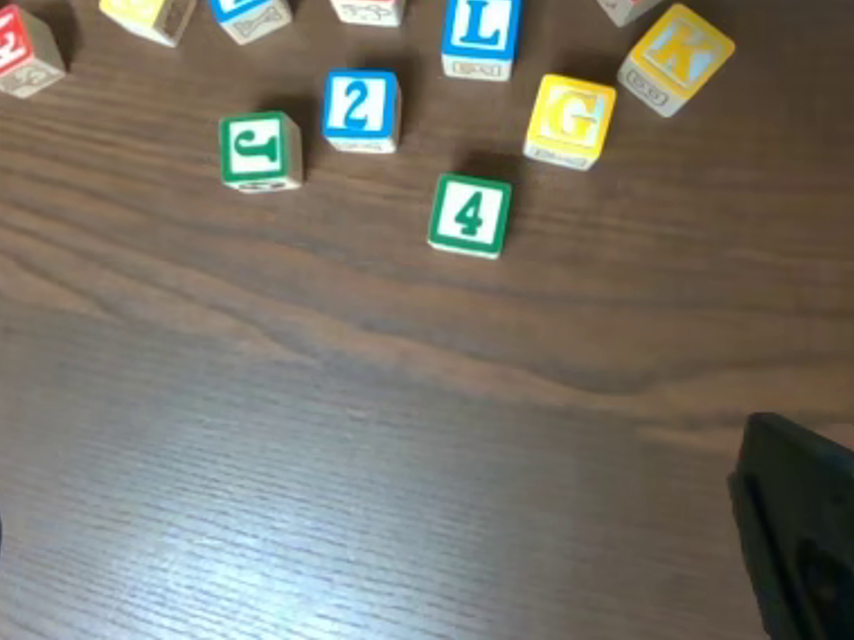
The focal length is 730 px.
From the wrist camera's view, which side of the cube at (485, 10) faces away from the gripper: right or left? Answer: Right.
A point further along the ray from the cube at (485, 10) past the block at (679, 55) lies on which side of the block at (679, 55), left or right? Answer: Right.
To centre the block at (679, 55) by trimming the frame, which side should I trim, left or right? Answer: Left.
